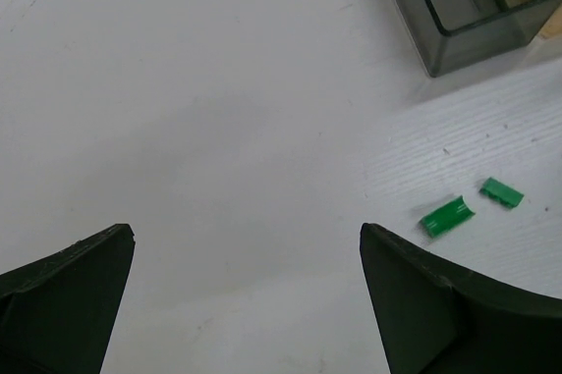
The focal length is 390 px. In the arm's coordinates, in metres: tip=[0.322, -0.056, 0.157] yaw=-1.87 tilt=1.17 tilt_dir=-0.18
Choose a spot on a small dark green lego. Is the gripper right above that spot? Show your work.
Small dark green lego: at (494, 189)
Going straight down, the gripper lands at: (306, 261)
Error right in the picture ≈ 0.130 m
Error up in the picture ≈ 0.042 m
Picture right, in the arm's axes = (cos(yaw), sin(yaw)) = (cos(-1.87), sin(-1.87)) = (-0.295, -0.956)
Picture up, in the arm's axes = (-sin(yaw), cos(yaw)) = (0.956, -0.295)
Move = error right × picture right + error up × picture up = 0.130 × (-0.295, -0.956) + 0.042 × (0.956, -0.295) = (0.002, -0.137) m
Goal = tip + move = (0.322, -0.056) + (0.002, -0.137) = (0.324, -0.193) m
Length of the move = √(0.002² + (-0.137)²) = 0.137 m
Lined up (within 0.02 m)? 0.137 ≥ 0.02, so no
